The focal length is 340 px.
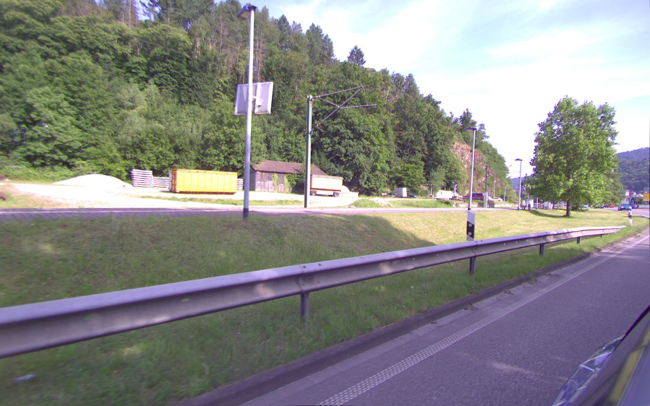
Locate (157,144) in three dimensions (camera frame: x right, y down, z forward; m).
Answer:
(-29.06, -9.43, 60.08)

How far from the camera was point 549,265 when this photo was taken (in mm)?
7476

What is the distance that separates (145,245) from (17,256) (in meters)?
1.44

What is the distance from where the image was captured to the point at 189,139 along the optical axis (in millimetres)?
61625

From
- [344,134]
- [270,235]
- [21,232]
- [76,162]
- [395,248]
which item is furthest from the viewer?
[344,134]

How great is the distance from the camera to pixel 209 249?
18.3 ft

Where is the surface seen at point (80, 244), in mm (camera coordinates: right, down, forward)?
(-3302, 602, 4628)

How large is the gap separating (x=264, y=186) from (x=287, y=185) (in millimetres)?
4649

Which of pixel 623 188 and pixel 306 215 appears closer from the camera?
pixel 306 215

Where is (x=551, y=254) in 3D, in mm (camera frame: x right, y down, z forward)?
(5889, 1371, 8563)

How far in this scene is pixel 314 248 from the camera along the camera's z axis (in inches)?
271

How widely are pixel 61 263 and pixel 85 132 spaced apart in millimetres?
64737

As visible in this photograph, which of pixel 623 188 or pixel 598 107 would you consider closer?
pixel 598 107

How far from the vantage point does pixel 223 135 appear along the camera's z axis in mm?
66841

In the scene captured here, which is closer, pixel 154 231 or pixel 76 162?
pixel 154 231

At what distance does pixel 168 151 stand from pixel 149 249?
58.8m

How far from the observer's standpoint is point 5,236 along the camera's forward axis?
426 cm

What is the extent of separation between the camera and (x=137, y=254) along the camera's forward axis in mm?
4798

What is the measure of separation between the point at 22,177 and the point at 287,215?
58.2 m

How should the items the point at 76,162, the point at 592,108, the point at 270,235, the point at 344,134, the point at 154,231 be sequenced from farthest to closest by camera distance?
the point at 344,134 → the point at 76,162 → the point at 592,108 → the point at 270,235 → the point at 154,231

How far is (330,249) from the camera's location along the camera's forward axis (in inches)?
282

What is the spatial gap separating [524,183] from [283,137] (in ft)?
168

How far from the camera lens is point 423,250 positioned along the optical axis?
29.5 feet
